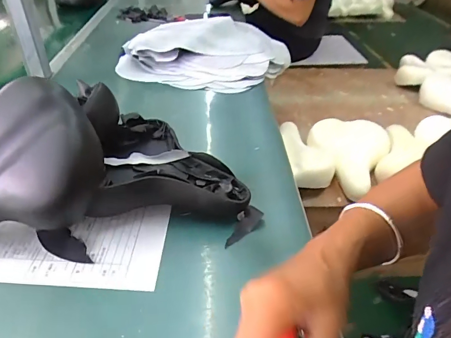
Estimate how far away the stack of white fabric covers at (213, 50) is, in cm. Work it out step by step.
Edges: (122, 45), (291, 62)
True size ≈ 42.5 cm
Size in pixels = √((291 − 122)² + (62 − 45)²) = 170 px
Focal length ≈ 370 px
Distance from the camera = focal length × true size ÷ size in pixels = 370 × 42.5 ÷ 170 = 92.5 cm
